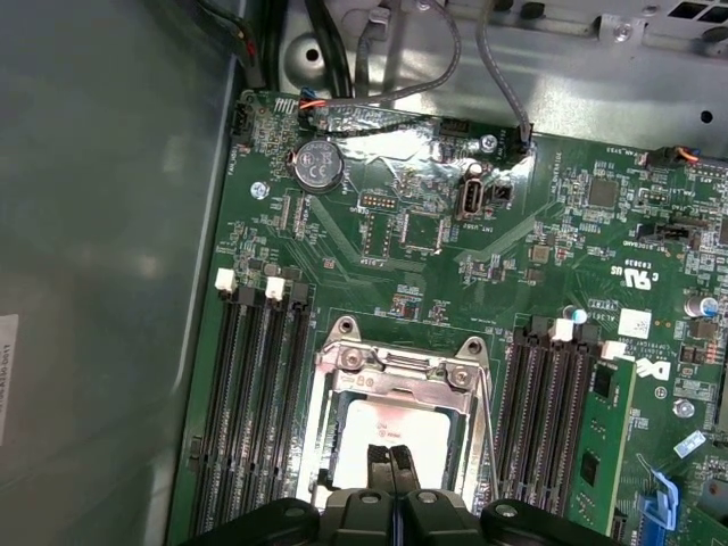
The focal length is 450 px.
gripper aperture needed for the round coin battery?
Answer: 0.8 in
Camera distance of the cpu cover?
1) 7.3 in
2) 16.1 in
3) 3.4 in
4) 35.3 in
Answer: 1) 7.3 in
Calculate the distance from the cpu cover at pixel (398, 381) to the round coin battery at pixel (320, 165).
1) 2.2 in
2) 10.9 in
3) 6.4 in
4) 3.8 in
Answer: 4) 3.8 in
